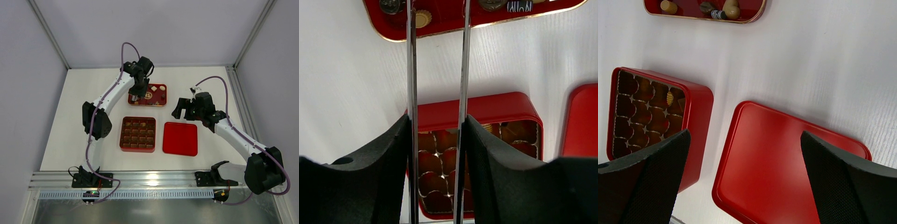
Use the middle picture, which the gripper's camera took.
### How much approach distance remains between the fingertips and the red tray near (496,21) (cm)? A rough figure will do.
12 cm.

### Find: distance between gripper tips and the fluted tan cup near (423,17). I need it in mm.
134 mm.

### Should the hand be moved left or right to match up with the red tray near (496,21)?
Right.

